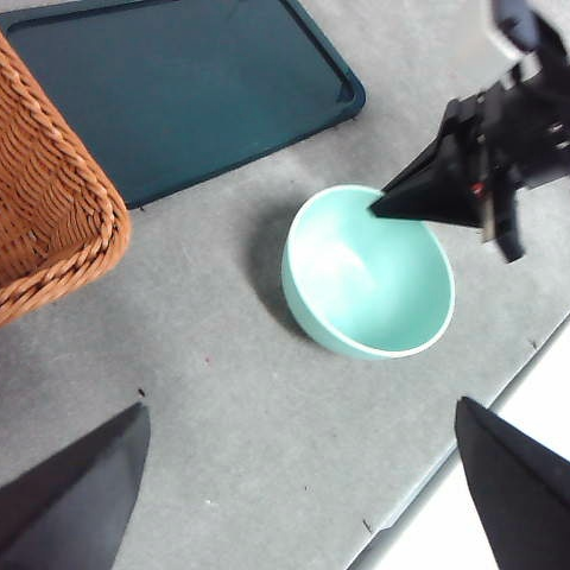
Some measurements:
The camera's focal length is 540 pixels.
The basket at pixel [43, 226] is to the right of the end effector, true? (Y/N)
N
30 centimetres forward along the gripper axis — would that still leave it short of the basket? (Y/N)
N
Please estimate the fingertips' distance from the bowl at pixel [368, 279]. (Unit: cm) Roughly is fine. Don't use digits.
twenty-nine centimetres
